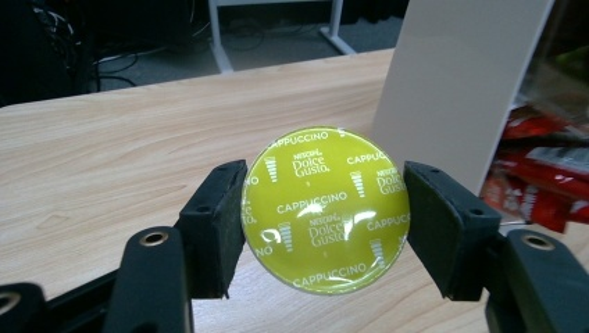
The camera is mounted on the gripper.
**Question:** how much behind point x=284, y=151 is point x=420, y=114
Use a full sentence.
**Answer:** The depth offset of point x=420, y=114 relative to point x=284, y=151 is 0.135 m.

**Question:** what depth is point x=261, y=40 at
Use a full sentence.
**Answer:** From where the picture was taken, point x=261, y=40 is about 1.866 m away.

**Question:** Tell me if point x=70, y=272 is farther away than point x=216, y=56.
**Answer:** no

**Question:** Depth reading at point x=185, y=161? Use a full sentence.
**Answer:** In this image, the depth of point x=185, y=161 is roughly 0.291 m.

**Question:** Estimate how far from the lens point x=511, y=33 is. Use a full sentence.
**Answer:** The camera depth at point x=511, y=33 is 0.148 m.

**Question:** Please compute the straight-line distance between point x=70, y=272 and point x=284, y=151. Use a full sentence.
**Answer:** The real-world distance between point x=70, y=272 and point x=284, y=151 is approximately 0.218 m.

